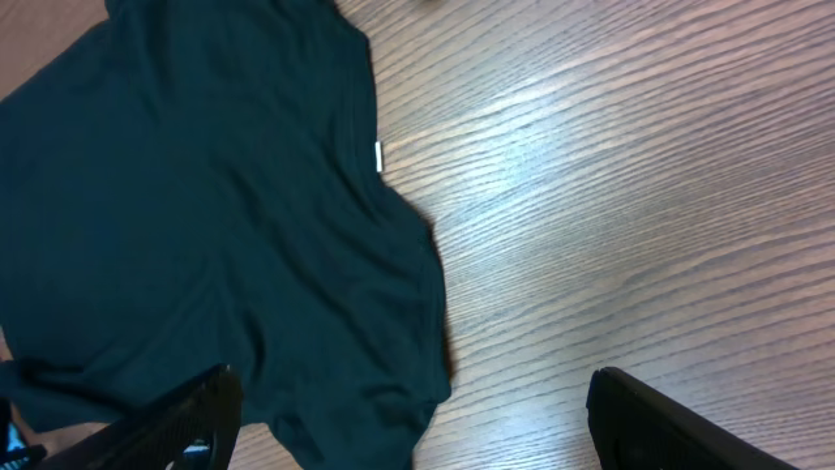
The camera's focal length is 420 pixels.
> What's the remaining forward stroke to the black garment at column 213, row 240? No need to be exact.
31cm.
> Work out how far left or right the black garment is from the claw. No need to be exact.
21cm left.
